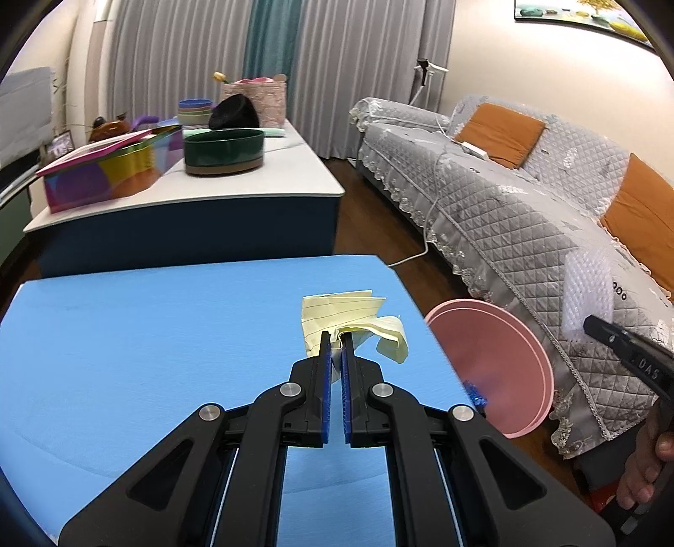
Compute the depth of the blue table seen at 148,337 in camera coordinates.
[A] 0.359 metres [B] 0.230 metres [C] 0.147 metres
B
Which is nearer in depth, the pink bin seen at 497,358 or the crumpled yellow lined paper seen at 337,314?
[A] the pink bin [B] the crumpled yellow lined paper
B
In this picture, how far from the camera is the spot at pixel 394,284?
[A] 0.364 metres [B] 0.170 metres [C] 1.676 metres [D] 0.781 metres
A
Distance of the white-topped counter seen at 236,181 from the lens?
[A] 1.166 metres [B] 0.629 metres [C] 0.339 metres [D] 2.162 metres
C
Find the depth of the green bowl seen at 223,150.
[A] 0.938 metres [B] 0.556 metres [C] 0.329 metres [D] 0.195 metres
C
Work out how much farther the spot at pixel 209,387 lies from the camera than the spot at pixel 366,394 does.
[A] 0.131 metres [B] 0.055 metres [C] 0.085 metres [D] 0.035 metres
A
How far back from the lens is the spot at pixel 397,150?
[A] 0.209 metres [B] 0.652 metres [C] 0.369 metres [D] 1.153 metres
D
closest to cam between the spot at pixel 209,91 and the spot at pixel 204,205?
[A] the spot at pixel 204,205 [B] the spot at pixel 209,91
A
